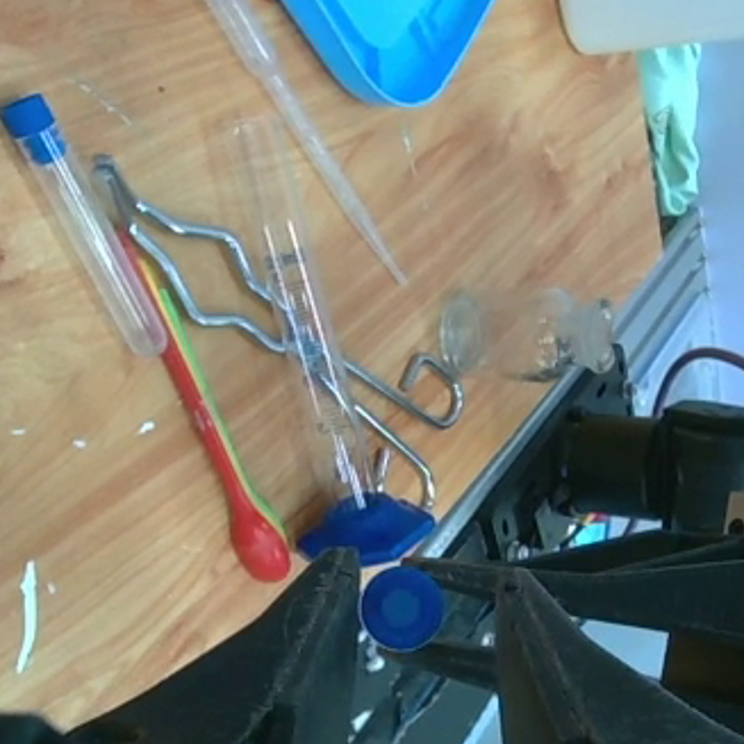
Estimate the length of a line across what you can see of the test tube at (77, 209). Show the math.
Real span ~ 8.4 cm
Endpoints: (17, 100), (157, 353)
Span in the image = sqrt((157 - 17)**2 + (353 - 100)**2) = 289 px
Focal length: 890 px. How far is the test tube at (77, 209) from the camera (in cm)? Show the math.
Distance from the camera = focal length * real span / span in the image = 890 * 8.4 / 289 = 25.9 cm
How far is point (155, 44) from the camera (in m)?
0.29
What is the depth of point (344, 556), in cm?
14.2
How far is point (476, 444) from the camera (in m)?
0.48
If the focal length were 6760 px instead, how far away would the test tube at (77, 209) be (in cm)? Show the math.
Distance from the camera = focal length * real span / span in the image = 6760 * 8.4 / 289 = 196.5 cm
